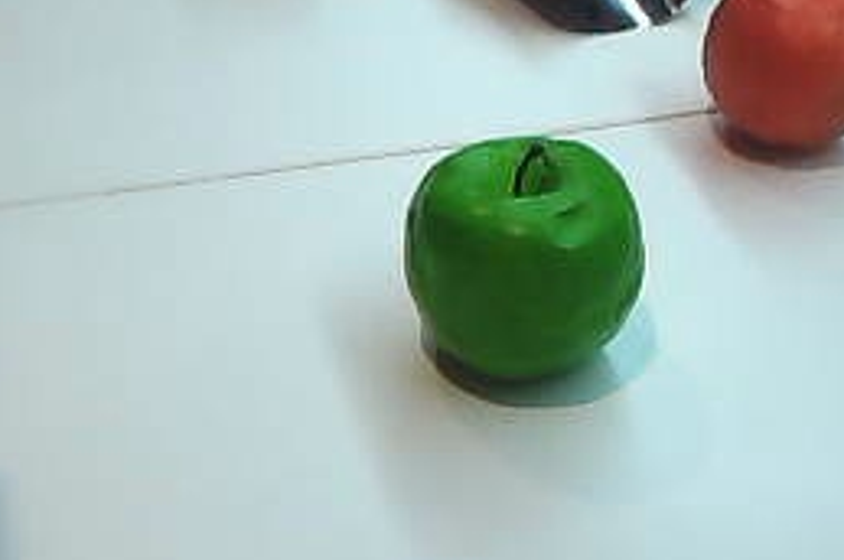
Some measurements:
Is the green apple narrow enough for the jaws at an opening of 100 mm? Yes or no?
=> Yes
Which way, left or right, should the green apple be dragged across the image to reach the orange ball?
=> right
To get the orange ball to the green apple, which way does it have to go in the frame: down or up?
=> down
